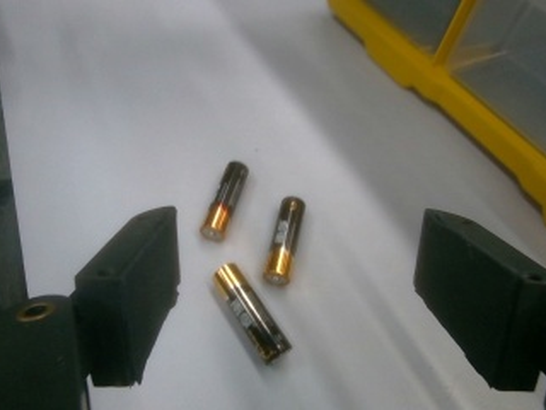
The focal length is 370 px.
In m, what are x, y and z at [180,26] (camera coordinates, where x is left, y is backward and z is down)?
(0.081, -0.319, -0.155)

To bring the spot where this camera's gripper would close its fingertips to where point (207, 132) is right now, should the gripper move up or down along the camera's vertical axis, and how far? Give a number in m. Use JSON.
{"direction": "up", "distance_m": 0.055}

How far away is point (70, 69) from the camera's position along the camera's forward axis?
27.2cm

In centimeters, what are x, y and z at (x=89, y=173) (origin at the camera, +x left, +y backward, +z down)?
(10.9, -21.7, -1.9)

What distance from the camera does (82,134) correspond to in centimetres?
23.5

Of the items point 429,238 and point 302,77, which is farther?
point 302,77

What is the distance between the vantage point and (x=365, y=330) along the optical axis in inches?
6.99

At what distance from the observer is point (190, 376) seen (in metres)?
0.158

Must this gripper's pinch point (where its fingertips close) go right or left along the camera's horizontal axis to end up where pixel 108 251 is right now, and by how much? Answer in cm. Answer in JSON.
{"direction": "left", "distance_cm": 4.0}

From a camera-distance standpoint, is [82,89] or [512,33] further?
[82,89]

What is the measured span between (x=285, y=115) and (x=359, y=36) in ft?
0.436

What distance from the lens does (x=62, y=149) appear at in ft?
0.741

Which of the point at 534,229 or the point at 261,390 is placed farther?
the point at 534,229

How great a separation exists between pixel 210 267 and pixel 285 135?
108 mm

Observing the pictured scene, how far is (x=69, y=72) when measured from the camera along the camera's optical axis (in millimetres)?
270

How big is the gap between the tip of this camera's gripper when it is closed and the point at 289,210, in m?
0.087

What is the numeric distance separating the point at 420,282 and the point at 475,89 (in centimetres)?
21.0

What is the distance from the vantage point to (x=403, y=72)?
28.9 centimetres

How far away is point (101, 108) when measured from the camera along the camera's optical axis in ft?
0.823

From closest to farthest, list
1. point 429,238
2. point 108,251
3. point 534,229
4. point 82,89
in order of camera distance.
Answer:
point 108,251 → point 429,238 → point 534,229 → point 82,89

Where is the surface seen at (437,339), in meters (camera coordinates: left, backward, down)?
(-0.078, -0.178, 0.064)

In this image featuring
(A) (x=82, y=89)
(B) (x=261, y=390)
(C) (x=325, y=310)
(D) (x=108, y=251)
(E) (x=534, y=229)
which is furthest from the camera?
(A) (x=82, y=89)

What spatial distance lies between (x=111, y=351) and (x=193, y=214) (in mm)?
142

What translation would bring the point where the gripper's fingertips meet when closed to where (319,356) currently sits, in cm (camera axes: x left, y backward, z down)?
(-1.5, -5.6, 6.2)

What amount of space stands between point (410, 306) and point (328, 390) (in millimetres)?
60

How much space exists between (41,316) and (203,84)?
0.241 m

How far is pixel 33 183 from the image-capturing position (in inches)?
8.22
